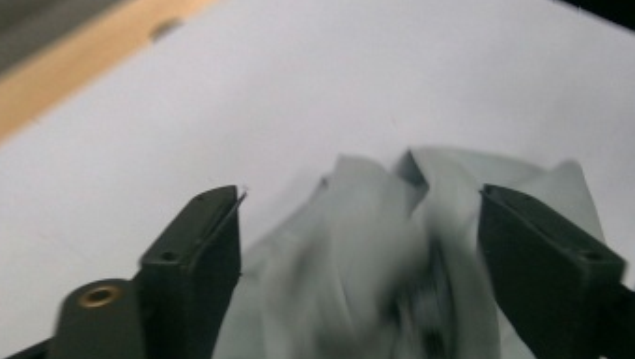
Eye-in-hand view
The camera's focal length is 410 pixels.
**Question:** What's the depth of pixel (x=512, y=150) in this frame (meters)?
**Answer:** 0.296

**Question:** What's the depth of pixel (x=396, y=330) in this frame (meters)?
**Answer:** 0.220

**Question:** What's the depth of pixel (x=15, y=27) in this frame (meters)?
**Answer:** 1.262

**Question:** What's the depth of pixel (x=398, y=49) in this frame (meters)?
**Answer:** 0.353

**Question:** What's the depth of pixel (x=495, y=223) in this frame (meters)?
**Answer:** 0.091

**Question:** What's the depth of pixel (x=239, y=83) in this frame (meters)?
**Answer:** 0.339

